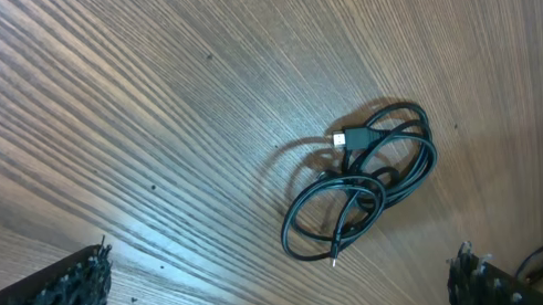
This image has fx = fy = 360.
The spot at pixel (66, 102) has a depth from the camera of 220 mm.
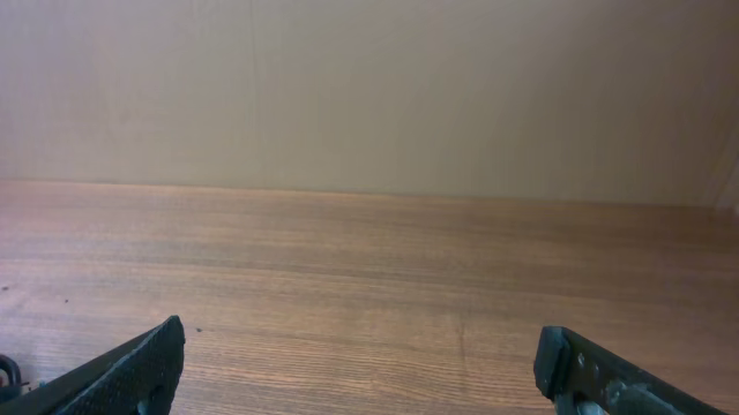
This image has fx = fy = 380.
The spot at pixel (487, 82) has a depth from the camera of 546 mm.
